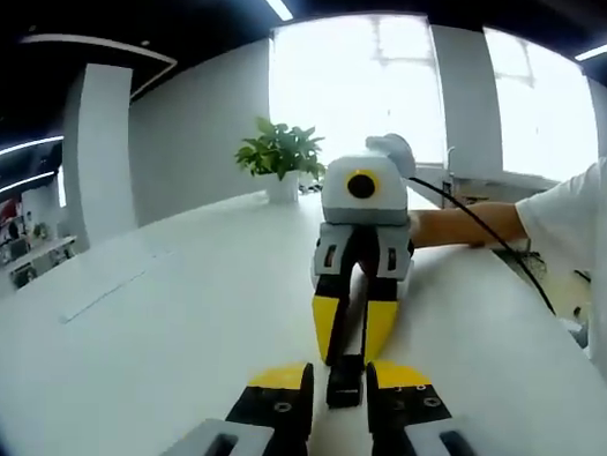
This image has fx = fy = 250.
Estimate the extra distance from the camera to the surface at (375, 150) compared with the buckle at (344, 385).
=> approx. 9.0 centimetres
